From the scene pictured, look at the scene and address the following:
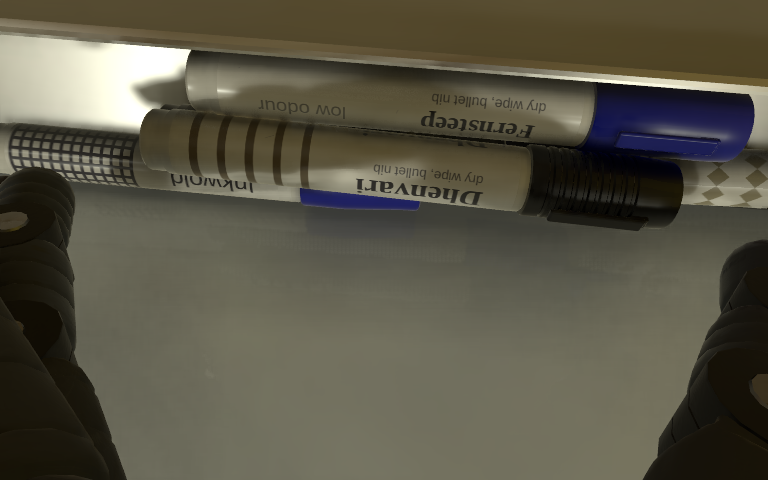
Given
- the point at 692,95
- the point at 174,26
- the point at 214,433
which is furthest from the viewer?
the point at 174,26

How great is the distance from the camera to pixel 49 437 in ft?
0.152

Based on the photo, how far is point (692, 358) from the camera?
168 mm

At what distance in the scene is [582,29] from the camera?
23.5cm

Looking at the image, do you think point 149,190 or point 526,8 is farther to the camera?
point 526,8

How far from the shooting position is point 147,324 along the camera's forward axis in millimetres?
166

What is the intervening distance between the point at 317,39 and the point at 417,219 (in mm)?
96

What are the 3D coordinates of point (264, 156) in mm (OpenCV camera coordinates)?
(-30, -21, 136)

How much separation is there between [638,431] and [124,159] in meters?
0.174

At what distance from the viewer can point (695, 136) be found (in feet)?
0.430

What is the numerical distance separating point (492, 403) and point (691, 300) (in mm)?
75

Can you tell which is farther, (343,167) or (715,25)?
(715,25)

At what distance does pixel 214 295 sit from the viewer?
17.0cm

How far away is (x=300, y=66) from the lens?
13.0 centimetres

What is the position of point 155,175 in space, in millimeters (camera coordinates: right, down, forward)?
(-71, -20, 169)

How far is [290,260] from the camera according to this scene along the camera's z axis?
17.6 cm

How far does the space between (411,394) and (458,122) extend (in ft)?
0.262

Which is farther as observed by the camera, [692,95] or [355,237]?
[355,237]

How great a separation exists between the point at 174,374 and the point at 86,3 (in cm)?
16.9

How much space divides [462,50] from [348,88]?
11.4cm

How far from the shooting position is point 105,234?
7.00 inches

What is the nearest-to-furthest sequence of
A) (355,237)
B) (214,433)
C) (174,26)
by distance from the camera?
(214,433) → (355,237) → (174,26)

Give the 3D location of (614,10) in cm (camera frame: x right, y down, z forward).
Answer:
(10.2, -10.2, 24.1)
